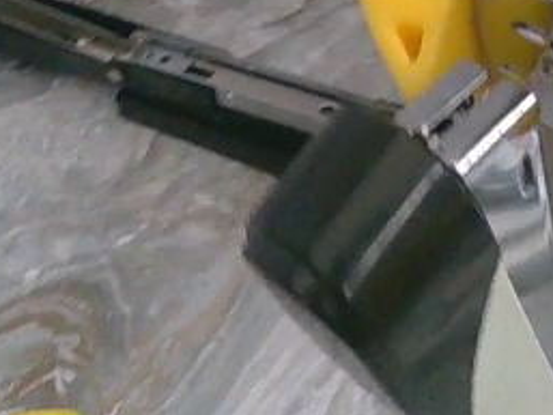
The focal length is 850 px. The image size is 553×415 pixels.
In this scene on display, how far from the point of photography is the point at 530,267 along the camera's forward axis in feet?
0.42

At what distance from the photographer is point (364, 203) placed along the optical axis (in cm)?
10.2

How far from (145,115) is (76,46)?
0.04m

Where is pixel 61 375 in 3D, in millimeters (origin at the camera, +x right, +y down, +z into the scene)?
(-70, 55, 303)

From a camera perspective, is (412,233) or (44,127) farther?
(44,127)

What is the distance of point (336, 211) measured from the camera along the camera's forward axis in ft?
0.34

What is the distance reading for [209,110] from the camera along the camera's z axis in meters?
0.33

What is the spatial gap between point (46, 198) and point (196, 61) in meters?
0.08

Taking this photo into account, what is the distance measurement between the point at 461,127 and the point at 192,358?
203 millimetres

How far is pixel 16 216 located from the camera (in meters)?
0.34

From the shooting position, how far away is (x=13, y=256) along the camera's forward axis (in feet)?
1.08

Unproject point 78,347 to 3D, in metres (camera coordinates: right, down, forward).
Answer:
(-0.065, 0.047, 0.307)

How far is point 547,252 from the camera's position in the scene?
13.2 centimetres

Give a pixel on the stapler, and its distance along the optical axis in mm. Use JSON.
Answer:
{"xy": [517, 293], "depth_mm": 128}

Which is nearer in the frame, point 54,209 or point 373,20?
point 373,20

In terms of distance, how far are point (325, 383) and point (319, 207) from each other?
0.629 ft

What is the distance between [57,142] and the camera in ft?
1.16

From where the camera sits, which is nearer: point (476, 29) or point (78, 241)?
point (476, 29)
